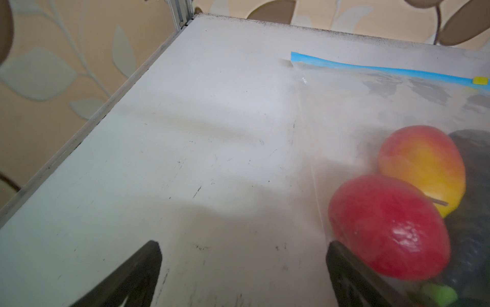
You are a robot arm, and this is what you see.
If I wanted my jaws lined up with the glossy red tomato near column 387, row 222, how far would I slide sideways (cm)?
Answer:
About 8.3cm to the right.
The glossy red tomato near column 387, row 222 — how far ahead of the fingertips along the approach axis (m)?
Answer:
Looks like 0.008m.
